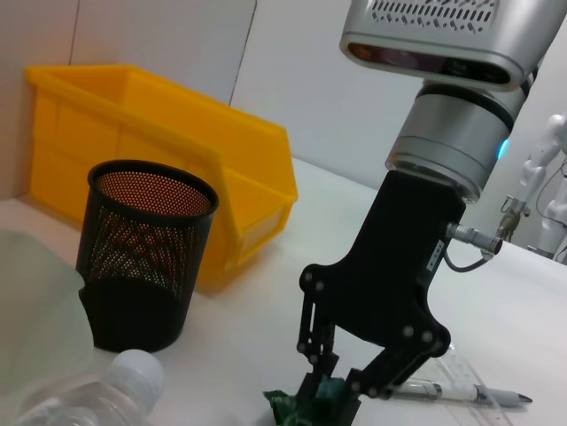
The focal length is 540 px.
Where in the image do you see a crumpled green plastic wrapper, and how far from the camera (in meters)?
(296, 410), 0.304 meters

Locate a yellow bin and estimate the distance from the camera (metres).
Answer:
(182, 122), 0.554 metres

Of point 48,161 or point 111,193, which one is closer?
point 111,193

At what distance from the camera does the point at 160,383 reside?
0.927 feet

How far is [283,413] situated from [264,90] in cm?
64.5

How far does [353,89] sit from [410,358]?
0.629 m

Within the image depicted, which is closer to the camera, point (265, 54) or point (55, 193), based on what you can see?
point (55, 193)

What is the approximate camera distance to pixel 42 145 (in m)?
0.472

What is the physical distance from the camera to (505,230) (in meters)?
2.360

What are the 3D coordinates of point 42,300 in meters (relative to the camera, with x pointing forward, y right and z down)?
(0.304, -0.131, 0.047)

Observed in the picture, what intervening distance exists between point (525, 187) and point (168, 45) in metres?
2.014

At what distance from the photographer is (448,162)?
0.256 metres

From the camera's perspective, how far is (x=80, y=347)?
10.32 inches

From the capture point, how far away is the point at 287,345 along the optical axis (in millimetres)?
412

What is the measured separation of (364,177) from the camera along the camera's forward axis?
87.4 centimetres

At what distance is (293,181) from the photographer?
52.8 cm

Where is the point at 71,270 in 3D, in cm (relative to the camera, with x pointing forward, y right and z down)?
(32.8, -12.4, 3.3)

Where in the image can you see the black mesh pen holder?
(145,257)

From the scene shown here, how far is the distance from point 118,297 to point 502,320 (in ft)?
1.335

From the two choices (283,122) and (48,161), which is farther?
(283,122)
